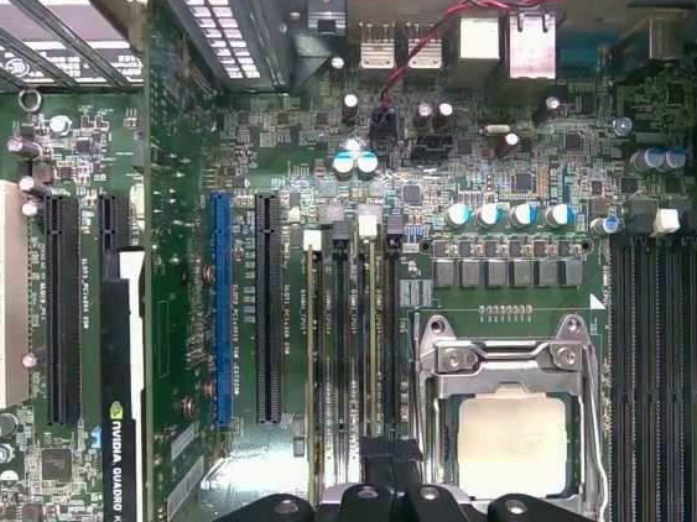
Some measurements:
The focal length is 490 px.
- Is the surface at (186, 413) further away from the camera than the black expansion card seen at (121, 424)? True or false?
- True.
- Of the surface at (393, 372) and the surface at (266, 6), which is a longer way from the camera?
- The surface at (393, 372).
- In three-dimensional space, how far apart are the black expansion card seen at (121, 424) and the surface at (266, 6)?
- Approx. 125 millimeters.
